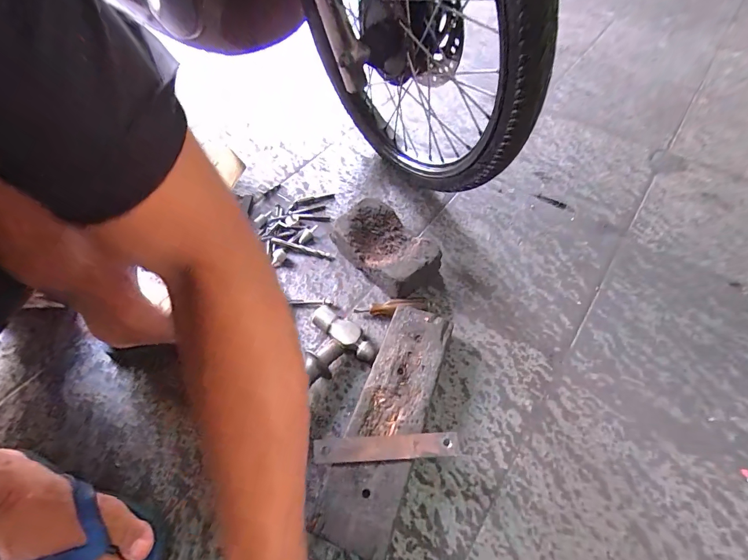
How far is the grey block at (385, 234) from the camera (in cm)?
61.0
